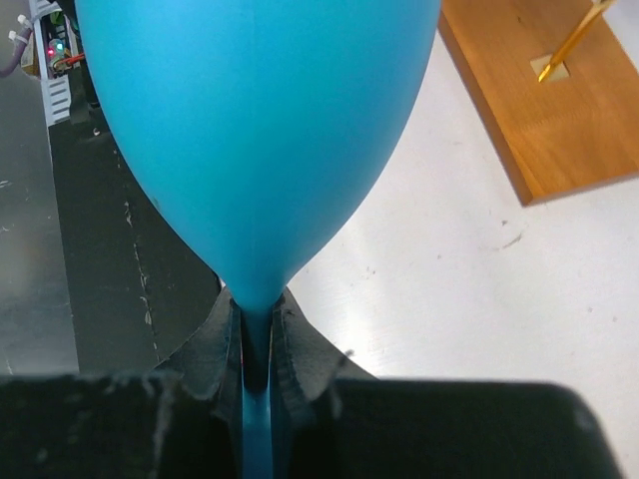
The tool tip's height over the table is 19.8 centimetres.
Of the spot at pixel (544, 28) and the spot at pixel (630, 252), the spot at pixel (544, 28) is higher.
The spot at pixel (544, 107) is 2.0 centimetres above the table.
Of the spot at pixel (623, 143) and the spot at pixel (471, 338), the spot at pixel (471, 338) is lower.
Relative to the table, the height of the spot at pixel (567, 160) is 2.0 centimetres.
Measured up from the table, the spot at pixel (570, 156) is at 2.1 centimetres.
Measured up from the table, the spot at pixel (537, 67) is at 2.0 centimetres.
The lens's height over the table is 34.4 centimetres.
